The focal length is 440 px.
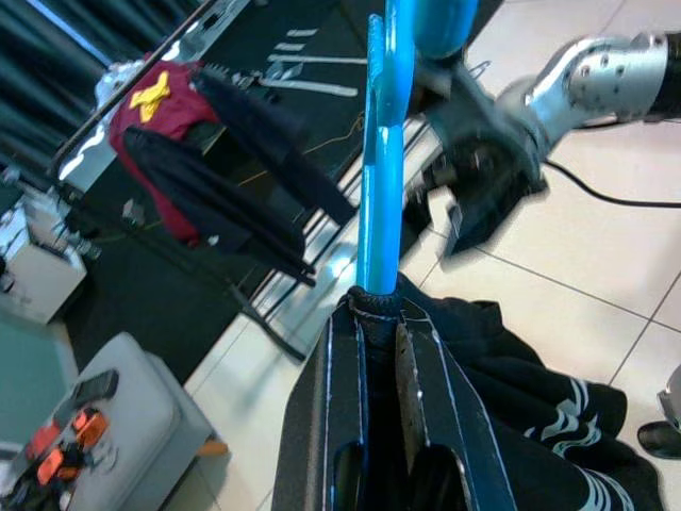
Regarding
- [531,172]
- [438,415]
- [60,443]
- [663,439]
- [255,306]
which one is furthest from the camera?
[255,306]

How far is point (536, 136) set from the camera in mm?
326

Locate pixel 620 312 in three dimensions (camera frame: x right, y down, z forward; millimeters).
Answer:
(676, 144, 1041)

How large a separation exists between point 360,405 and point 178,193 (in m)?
1.042

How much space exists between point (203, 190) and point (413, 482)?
3.504 feet

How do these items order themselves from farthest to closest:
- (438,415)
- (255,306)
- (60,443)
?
(255,306), (60,443), (438,415)

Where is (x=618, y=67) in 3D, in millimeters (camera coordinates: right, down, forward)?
(203, -136, 316)

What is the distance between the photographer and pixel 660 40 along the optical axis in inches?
12.31

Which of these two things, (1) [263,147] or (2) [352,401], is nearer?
(2) [352,401]

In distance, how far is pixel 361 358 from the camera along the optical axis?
0.079m

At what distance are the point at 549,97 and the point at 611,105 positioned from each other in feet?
0.157

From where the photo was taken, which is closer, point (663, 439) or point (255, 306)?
point (663, 439)

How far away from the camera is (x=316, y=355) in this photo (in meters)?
0.082

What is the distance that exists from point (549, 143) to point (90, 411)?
4.226 ft

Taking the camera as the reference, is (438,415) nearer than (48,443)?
Yes

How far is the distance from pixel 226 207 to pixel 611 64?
921mm

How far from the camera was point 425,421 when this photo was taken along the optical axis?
0.218 ft

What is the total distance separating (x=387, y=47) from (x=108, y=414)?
1.359 m

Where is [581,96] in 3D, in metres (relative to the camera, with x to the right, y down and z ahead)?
(0.183, -0.120, 0.328)

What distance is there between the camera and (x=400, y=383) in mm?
78

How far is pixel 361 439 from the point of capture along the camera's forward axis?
0.210ft

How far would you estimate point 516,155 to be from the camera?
0.306 metres

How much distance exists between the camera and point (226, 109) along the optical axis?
108.3 centimetres
